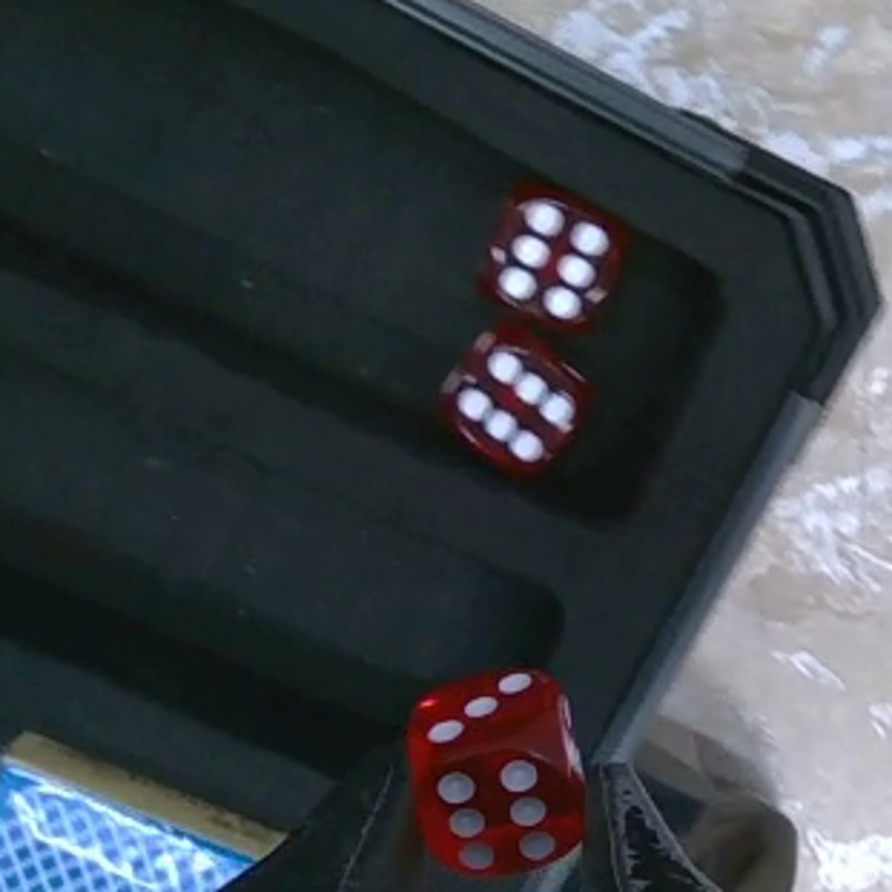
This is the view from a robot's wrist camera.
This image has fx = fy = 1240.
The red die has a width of 0.7 in.
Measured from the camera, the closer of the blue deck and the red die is the red die.
